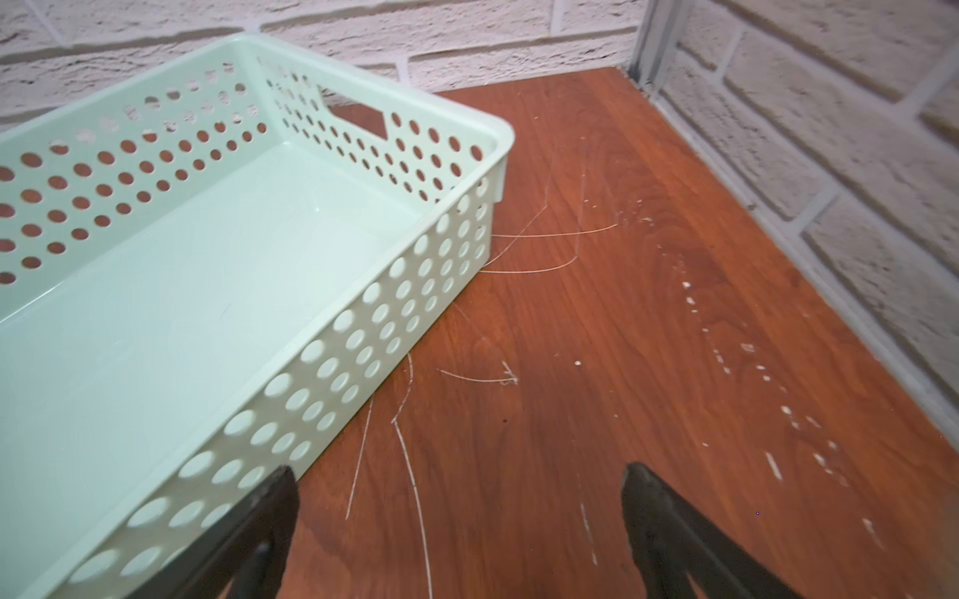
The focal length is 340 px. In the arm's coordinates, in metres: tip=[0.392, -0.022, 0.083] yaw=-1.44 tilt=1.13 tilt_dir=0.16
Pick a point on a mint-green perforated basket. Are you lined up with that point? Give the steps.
Mint-green perforated basket: at (441, 250)
Spot straight below the gripper: (482, 521)
Offset right in the picture ≈ -0.015 m
Offset up in the picture ≈ 0.096 m
Picture right, in the arm's axes = (cos(yaw), sin(yaw)) = (cos(-1.44), sin(-1.44)) = (0.130, -0.991)
Picture up, in the arm's axes = (-sin(yaw), cos(yaw)) = (0.991, 0.130)
Move = offset right × picture right + offset up × picture up = -0.015 × (0.130, -0.991) + 0.096 × (0.991, 0.130) = (0.093, 0.027) m
New position = tip + move = (0.392, -0.022) + (0.093, 0.027) = (0.485, 0.005) m
Length of the move = √(0.093² + 0.027²) = 0.097 m
Lined up (within 0.02 m)? 0.097 ≥ 0.02, so no
